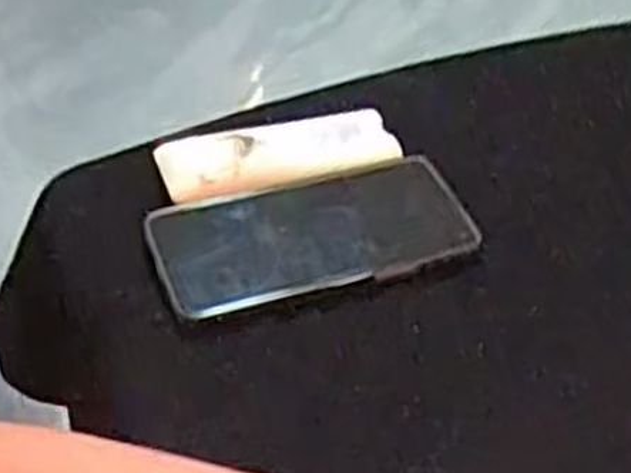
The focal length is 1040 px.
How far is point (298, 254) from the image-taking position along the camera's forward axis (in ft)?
1.722

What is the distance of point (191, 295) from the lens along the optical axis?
0.506 m

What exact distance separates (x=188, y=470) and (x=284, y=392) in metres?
0.179

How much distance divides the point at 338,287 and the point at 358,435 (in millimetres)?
121

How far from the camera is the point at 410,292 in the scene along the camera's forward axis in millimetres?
528

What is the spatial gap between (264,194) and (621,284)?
217 mm

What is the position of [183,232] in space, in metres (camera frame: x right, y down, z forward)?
(-0.067, -0.002, 0.530)

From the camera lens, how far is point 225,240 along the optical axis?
0.531 m

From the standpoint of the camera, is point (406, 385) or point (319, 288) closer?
point (319, 288)

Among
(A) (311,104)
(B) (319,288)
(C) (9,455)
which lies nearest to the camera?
(C) (9,455)

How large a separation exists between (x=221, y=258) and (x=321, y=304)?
5.4cm

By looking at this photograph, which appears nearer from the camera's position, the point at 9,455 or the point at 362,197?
the point at 9,455

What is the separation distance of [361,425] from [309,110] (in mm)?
188

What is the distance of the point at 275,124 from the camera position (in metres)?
0.588

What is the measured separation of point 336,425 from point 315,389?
3.5 centimetres

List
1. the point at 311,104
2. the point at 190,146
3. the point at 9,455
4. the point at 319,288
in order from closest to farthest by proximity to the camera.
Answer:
the point at 9,455 → the point at 319,288 → the point at 190,146 → the point at 311,104

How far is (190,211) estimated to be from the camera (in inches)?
21.05

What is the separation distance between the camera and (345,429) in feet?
1.951

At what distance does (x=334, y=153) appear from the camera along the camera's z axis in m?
0.588

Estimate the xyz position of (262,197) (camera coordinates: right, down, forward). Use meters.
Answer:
(-0.028, -0.021, 0.552)

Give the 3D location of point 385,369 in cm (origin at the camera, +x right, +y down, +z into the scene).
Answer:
(3.8, 7.2, 56.2)

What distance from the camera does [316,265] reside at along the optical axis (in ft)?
1.704

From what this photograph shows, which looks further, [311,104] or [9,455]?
[311,104]
